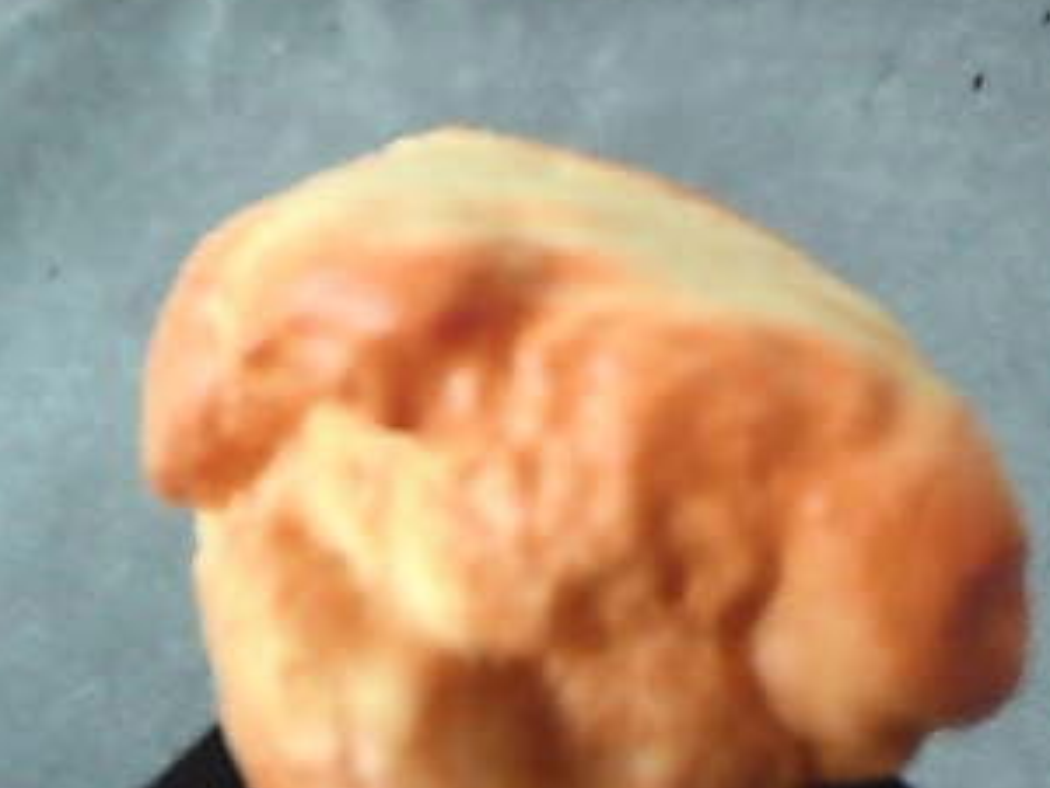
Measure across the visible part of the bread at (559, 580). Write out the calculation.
True size ≈ 4.5 cm
Edge pixels: (175, 283), (820, 782)
Size in the image = sqrt((820 - 175)^2 + (782 - 283)^2) = 815 px
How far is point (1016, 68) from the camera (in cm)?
38.2
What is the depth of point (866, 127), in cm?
39.4
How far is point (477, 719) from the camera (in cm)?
7.6
